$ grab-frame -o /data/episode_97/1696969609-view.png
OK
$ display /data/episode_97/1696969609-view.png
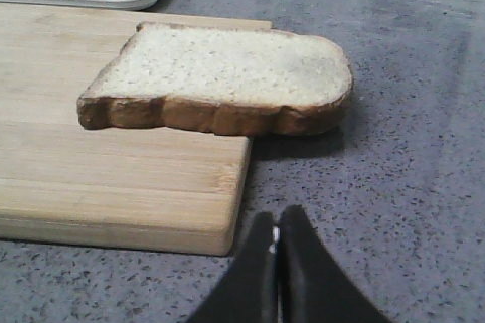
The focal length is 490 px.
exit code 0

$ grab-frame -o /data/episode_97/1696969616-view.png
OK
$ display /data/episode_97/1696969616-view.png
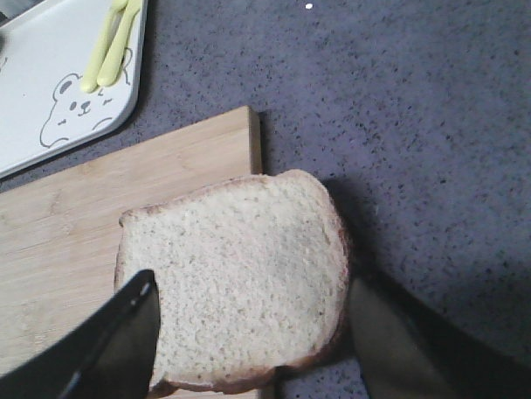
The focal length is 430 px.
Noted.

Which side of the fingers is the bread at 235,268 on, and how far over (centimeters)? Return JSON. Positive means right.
{"right_cm": -1}

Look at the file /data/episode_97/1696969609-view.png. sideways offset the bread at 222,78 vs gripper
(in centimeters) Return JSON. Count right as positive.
{"right_cm": -3}

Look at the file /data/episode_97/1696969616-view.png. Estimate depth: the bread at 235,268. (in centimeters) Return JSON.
{"result_cm": 22}

